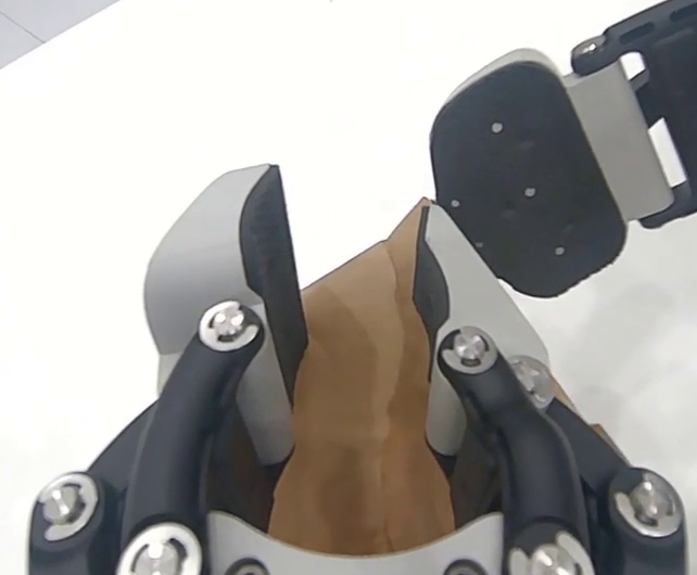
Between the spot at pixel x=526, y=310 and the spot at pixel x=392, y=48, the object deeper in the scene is the spot at pixel x=392, y=48.
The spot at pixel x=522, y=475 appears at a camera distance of 0.072 m.
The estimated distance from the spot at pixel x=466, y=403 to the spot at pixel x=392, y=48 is 0.292 m.
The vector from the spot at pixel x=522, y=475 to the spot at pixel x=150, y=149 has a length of 0.278 m.
